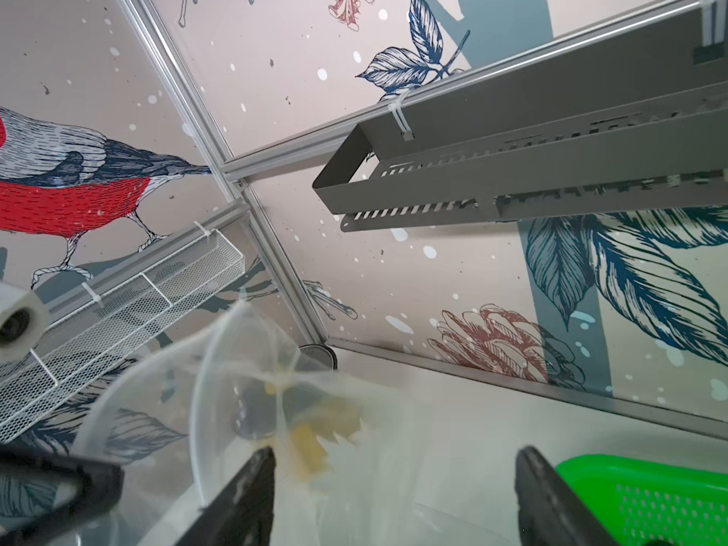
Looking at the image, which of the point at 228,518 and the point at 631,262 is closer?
the point at 228,518

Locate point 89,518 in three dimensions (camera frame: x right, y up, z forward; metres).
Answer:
(-0.116, -0.097, 0.171)

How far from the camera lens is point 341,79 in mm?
508

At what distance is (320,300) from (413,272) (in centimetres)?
30.2

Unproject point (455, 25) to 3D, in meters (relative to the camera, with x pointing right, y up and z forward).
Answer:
(0.101, 0.253, 0.382)

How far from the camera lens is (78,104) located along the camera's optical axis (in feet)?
2.011

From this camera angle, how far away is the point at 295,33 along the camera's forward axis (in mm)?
513

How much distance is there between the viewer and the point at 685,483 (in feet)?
0.941

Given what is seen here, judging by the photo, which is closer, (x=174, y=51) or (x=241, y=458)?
(x=241, y=458)

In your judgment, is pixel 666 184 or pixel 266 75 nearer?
pixel 666 184

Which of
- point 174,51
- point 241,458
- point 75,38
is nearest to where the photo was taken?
point 241,458

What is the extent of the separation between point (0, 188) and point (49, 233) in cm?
7.7

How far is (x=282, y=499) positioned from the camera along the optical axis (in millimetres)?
230

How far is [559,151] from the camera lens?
222 millimetres

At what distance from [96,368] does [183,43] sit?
1.707ft

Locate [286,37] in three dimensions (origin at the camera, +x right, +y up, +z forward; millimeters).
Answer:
(-110, 317, 525)

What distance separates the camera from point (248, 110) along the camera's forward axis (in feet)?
2.137

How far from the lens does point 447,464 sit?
502mm

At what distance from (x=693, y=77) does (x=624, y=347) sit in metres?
0.318

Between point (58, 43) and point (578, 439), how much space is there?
0.924 metres

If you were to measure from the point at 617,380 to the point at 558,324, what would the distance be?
104 mm

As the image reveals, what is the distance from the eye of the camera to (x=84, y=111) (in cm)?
61.9

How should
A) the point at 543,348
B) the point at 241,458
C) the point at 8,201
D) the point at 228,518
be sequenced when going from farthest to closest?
1. the point at 8,201
2. the point at 543,348
3. the point at 241,458
4. the point at 228,518
